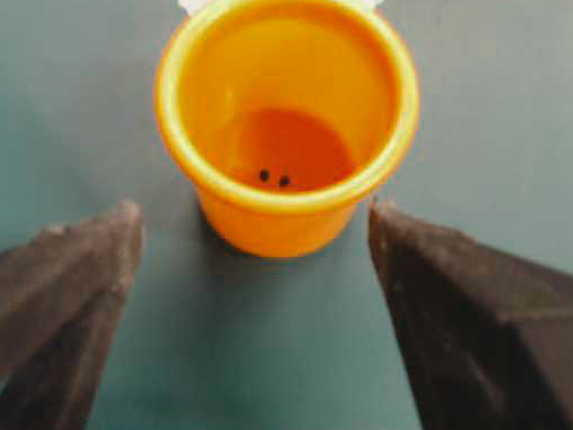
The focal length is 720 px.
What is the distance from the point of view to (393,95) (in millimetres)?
158

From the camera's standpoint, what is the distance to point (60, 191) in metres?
0.198

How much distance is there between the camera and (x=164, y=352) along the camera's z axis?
182 millimetres

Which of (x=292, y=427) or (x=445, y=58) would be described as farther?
(x=445, y=58)

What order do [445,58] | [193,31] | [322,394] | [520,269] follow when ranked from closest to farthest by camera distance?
[520,269], [193,31], [322,394], [445,58]

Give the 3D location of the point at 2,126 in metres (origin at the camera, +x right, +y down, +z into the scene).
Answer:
(-0.083, -0.026, 0.205)

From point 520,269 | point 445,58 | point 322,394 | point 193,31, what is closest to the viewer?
point 520,269

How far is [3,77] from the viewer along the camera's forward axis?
21.1cm

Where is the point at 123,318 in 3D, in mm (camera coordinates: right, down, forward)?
(-42, 27, 185)

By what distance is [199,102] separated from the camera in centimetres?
17.2

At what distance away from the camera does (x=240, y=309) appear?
0.188m

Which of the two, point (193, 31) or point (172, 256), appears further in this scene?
point (172, 256)

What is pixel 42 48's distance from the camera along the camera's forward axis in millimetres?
216

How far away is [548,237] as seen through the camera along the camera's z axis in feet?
0.658

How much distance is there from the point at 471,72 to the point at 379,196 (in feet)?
0.170

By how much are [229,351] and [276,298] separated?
0.73 inches

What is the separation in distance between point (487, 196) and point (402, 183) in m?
0.024

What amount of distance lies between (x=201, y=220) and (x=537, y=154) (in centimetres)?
9.8

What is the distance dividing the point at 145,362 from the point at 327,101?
0.082 metres

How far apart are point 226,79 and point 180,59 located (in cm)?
3.0

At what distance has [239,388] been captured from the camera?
180mm

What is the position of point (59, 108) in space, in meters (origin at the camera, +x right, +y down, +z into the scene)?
(-0.067, -0.031, 0.208)

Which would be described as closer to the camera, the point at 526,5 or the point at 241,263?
the point at 241,263
